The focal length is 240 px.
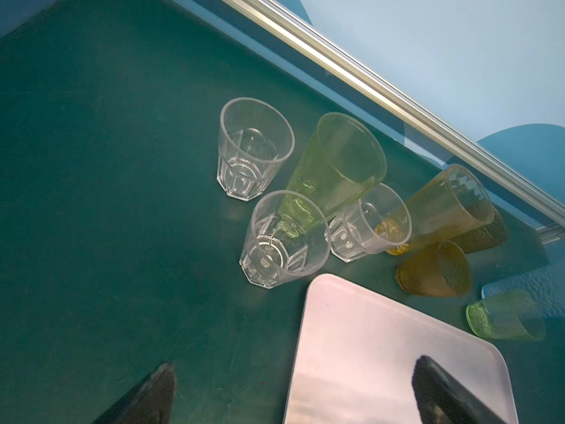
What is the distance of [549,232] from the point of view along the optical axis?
0.606 metres

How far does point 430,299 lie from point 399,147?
31.1cm

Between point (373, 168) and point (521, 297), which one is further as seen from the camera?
point (521, 297)

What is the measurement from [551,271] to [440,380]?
17.92 inches

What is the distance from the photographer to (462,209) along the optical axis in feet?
0.871

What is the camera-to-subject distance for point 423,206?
299mm

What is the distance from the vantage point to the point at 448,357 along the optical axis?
336mm

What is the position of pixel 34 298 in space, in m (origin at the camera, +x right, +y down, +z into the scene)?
(-0.207, 0.067, 0.203)

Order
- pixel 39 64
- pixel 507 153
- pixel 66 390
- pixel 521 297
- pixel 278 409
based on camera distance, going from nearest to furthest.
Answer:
1. pixel 66 390
2. pixel 278 409
3. pixel 39 64
4. pixel 521 297
5. pixel 507 153

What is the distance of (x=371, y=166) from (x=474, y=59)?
0.350 meters

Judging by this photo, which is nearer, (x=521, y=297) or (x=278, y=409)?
(x=278, y=409)

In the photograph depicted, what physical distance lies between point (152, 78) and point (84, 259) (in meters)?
0.242

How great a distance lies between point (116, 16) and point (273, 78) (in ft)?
0.780

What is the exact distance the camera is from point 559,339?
47.3 cm

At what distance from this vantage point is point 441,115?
47.8 centimetres

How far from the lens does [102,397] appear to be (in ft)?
0.628

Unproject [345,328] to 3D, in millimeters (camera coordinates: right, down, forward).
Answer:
(81, 139, 293)

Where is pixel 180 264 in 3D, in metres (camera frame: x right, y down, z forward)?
(-0.108, 0.053, 0.256)

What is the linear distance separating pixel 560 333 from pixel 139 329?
0.809 metres

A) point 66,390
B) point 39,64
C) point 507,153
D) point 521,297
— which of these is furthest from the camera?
point 507,153

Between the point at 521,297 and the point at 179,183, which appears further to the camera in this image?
the point at 521,297

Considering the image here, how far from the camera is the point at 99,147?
277 millimetres

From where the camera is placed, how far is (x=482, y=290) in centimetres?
42.2
